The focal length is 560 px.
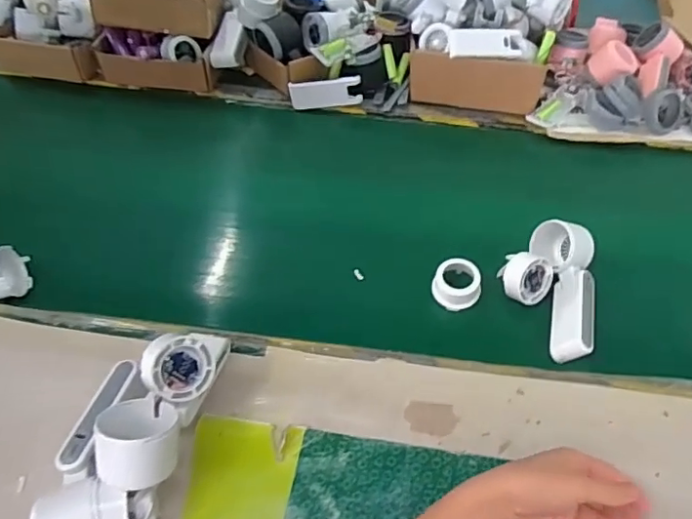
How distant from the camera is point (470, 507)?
393 mm

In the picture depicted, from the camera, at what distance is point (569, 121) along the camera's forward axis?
794 millimetres

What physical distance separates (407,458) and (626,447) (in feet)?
0.667

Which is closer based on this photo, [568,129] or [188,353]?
[188,353]

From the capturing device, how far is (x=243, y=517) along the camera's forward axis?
46.5 centimetres

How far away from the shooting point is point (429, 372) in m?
0.539

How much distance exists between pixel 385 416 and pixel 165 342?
203 millimetres

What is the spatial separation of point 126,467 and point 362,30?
67.6cm

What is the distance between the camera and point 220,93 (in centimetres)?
86.0

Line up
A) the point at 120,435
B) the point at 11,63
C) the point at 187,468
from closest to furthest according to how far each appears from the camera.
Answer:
the point at 120,435
the point at 187,468
the point at 11,63

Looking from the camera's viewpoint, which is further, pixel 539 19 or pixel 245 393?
pixel 539 19

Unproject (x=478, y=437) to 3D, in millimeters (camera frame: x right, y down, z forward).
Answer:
(123, 164, 500)

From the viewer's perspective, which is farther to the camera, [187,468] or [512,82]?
[512,82]

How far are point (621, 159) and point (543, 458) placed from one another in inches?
20.94

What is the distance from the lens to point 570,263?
597 mm

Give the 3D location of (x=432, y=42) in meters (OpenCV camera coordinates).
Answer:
(0.127, -0.312, 0.807)

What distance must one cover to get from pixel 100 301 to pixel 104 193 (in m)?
0.261

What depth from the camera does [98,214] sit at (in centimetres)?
132.6

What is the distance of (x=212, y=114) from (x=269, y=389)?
0.581 meters

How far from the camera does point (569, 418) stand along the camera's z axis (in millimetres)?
510

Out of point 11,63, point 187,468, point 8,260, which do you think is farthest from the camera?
point 11,63

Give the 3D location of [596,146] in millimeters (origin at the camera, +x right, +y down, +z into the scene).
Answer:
(369, -165, 794)

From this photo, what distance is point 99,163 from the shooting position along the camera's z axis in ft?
4.212
